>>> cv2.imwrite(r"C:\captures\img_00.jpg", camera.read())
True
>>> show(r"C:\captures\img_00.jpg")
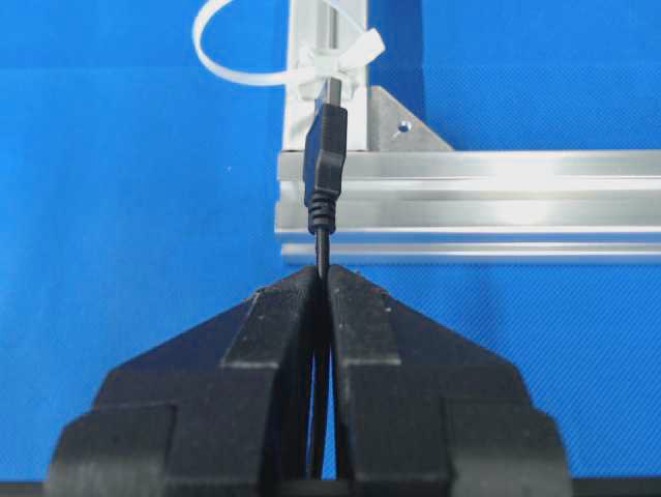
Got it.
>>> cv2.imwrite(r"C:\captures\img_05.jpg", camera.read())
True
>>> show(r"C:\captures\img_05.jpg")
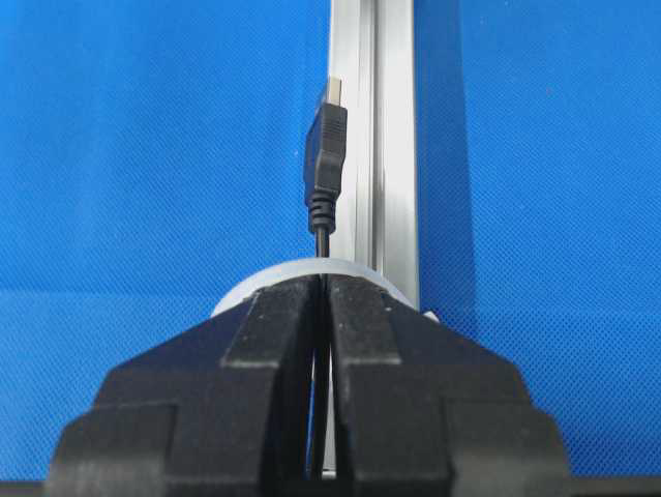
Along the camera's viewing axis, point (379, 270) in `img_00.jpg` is two hundred thirty-nine millimetres out.
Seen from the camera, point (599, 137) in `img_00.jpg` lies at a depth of two hundred sixty millimetres.
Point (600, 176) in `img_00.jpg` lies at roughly two hundred twenty-two millimetres from the camera.
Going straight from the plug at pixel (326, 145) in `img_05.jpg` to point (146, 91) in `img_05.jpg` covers one hundred thirty-six millimetres.
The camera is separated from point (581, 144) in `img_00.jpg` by two hundred fifty-nine millimetres.
